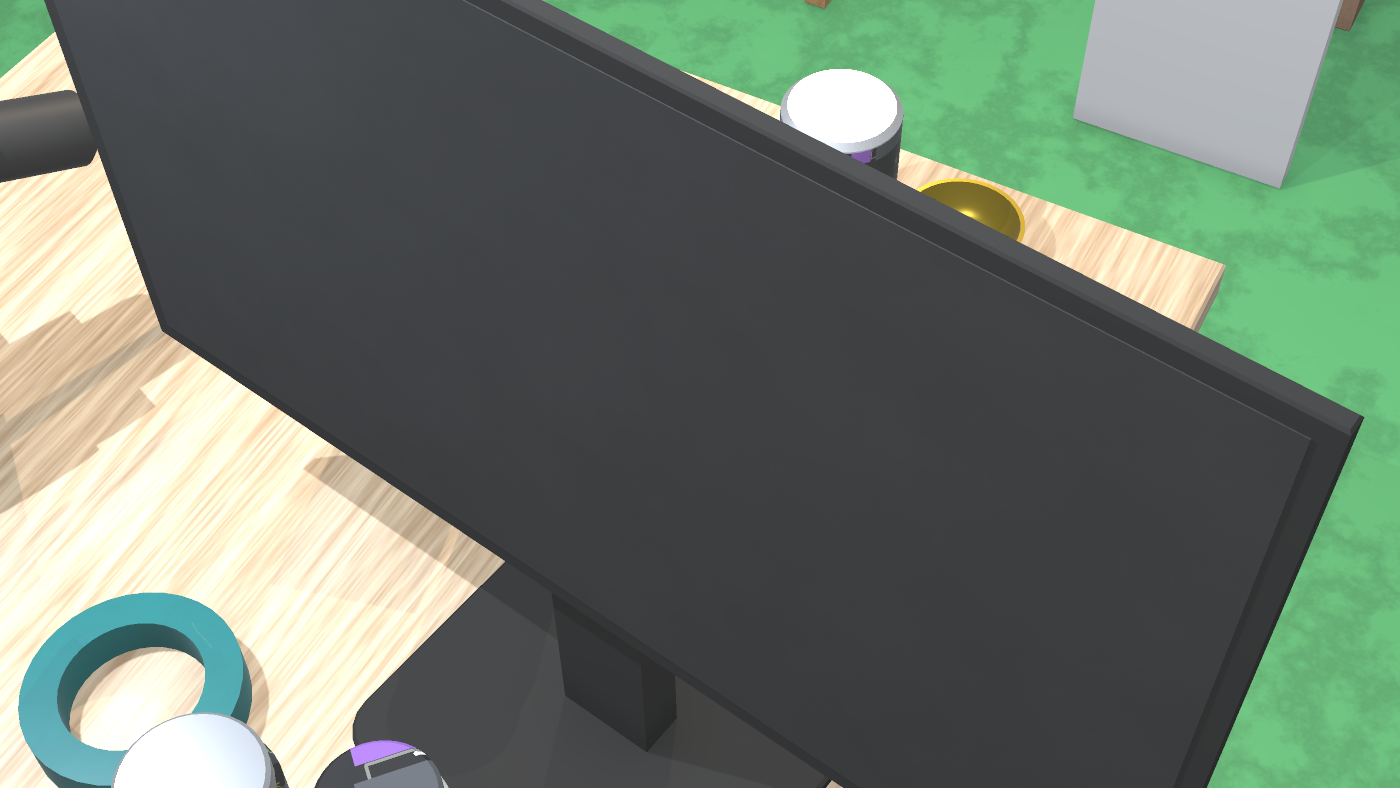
From where the camera stands, is the monitor near x=706, y=409 or the spot at pixel x=159, y=357 closer?
Answer: The monitor near x=706, y=409.
Camera-wise, the spot at pixel x=455, y=41 or the spot at pixel x=490, y=608, which is closer?
Answer: The spot at pixel x=455, y=41.
What is the depth value of the spot at pixel x=900, y=89? Roughly is fine.
Answer: 262 cm.
Tell me how far into the scene the spot at pixel x=323, y=540 sits, measured from the camera. Roughly is fine.
Answer: 105 cm.
